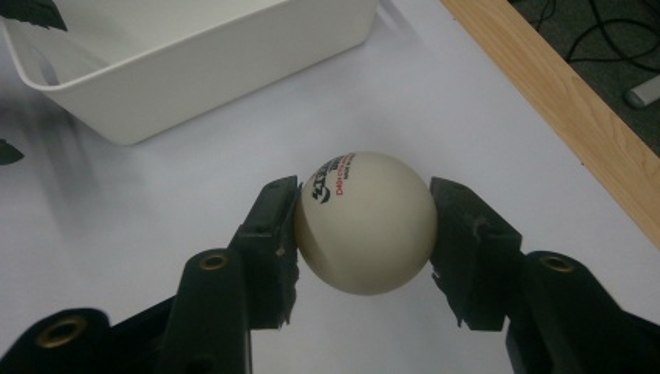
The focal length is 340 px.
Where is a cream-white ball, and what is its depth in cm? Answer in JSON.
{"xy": [366, 223], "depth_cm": 8.0}
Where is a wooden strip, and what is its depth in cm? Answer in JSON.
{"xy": [561, 109], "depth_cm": 35.9}
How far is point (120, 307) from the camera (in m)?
0.253
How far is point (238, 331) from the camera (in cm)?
5.3
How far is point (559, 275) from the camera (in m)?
0.063
